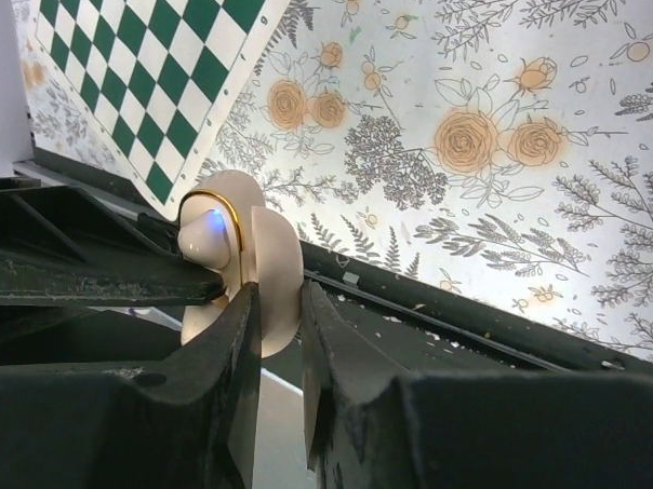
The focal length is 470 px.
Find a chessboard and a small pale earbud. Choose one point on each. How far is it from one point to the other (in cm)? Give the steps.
Chessboard: at (152, 36), depth: about 45.5 cm
Small pale earbud: at (203, 234), depth: about 14.1 cm
Difference in the image plane: about 22.1 cm
Depth difference = 45.5 - 14.1 = 31.4 cm
Total distance = sqrt(difference in the image plane^2 + depth difference^2) = sqrt(22.1^2 + 31.4^2) = 38.4 cm
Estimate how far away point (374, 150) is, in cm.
34.5
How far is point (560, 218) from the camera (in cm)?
28.0
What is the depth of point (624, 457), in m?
0.030
